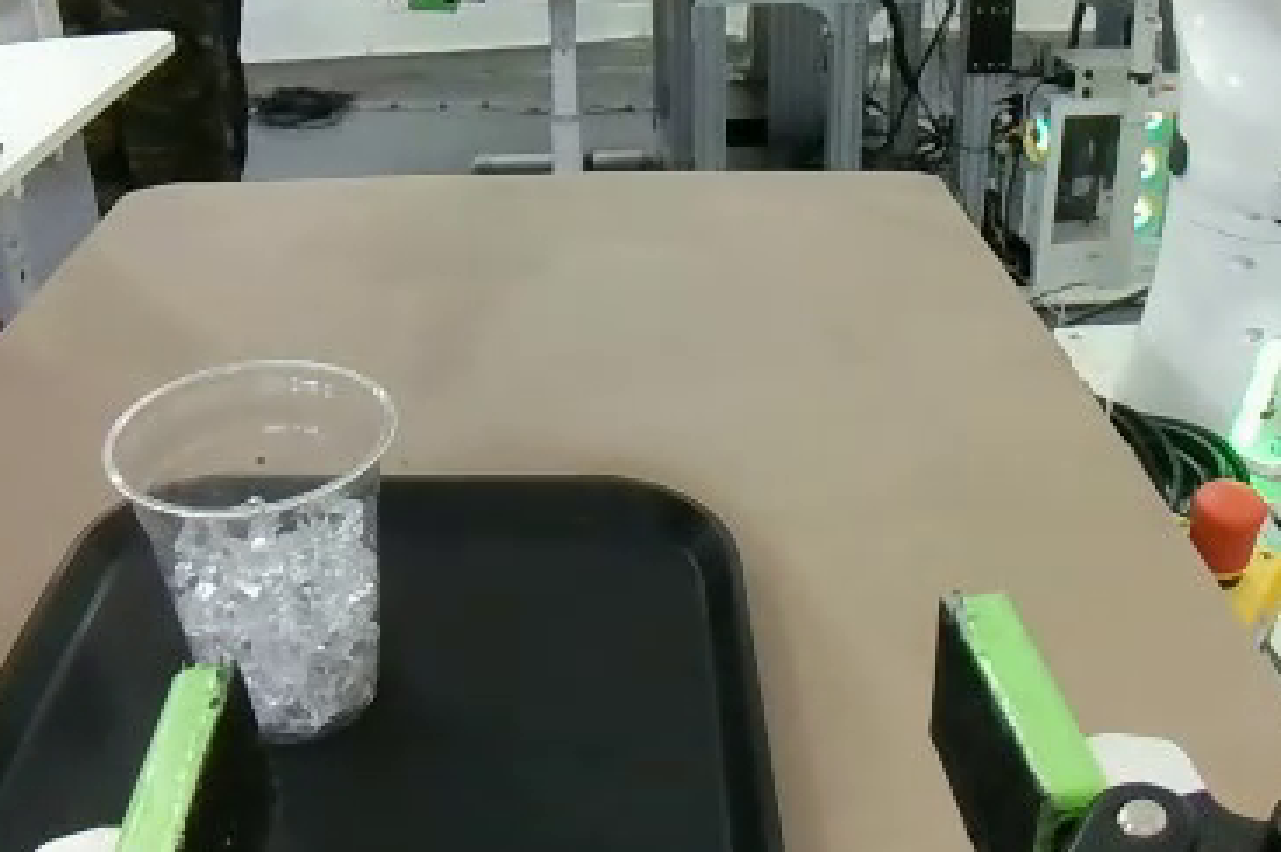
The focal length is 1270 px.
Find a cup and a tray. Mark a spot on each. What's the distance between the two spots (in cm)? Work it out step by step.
Cup: at (256, 539), depth ~ 35.7 cm
Tray: at (511, 794), depth ~ 37.7 cm
Gap across the image ~ 11.4 cm
Depth gap = 37.7 - 35.7 = 2.0 cm
Total distance = sqrt(gap across the image**2 + depth gap**2) = sqrt(11.4**2 + 2.0**2) = 11.6 cm
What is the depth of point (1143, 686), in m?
0.405
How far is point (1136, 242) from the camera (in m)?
2.482
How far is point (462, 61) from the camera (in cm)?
398.7
